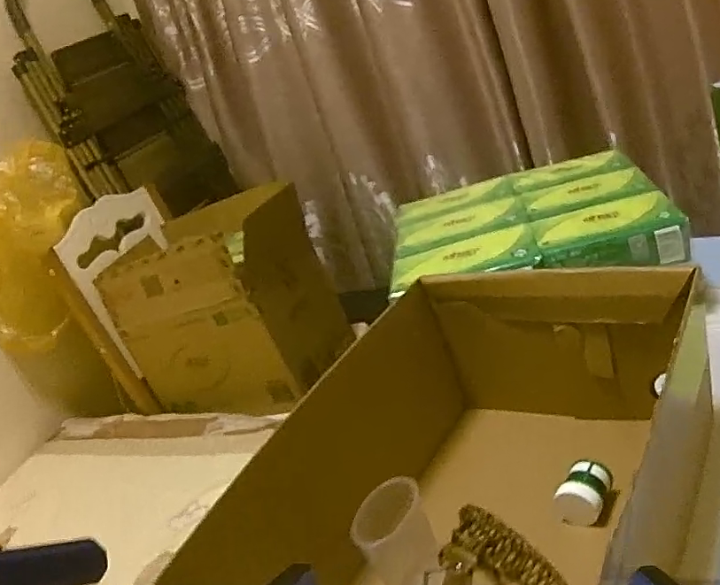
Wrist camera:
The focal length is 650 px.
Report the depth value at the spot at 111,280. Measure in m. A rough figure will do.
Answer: 1.3 m
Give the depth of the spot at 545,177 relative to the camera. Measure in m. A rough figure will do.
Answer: 0.7 m
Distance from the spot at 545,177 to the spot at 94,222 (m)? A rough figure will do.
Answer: 1.1 m
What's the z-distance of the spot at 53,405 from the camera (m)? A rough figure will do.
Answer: 1.6 m
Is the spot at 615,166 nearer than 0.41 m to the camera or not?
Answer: no
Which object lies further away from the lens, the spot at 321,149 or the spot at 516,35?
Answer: the spot at 321,149
